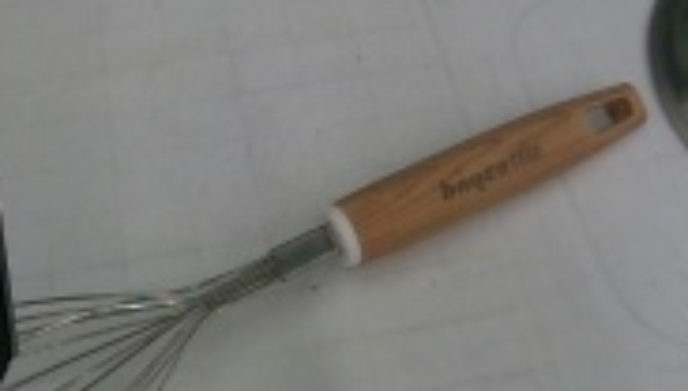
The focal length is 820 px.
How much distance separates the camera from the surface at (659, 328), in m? 0.259 m from the camera.
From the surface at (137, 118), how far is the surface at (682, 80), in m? The distance is about 0.195 m.
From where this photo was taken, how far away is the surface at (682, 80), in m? I'd say 0.303 m.
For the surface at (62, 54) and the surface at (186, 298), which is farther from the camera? That would be the surface at (62, 54).
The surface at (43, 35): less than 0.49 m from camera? yes
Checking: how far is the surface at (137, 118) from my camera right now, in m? I'd estimate 0.285 m.
